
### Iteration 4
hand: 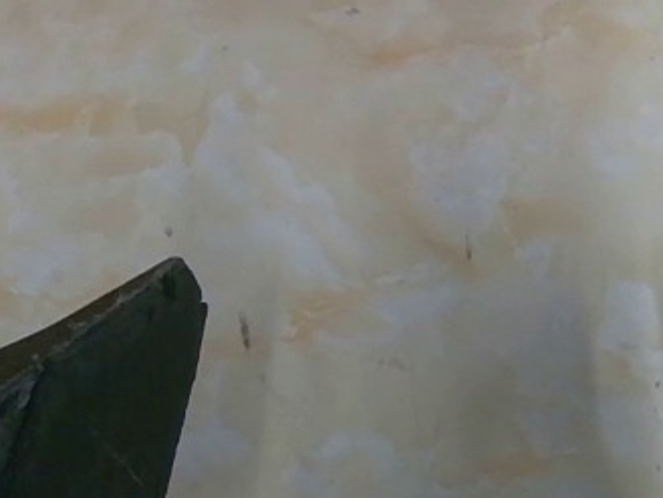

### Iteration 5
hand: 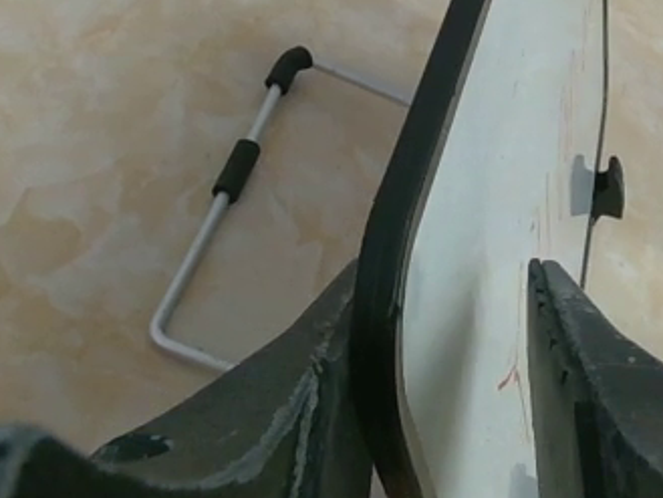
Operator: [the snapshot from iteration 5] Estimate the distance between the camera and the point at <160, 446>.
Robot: 0.08 meters
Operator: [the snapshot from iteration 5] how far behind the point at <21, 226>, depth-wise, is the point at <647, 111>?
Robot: 0.17 meters
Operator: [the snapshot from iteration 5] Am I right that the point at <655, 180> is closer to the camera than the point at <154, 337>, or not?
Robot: No
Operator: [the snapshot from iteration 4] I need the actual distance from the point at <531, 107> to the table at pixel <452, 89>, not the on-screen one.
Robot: 0.02 meters
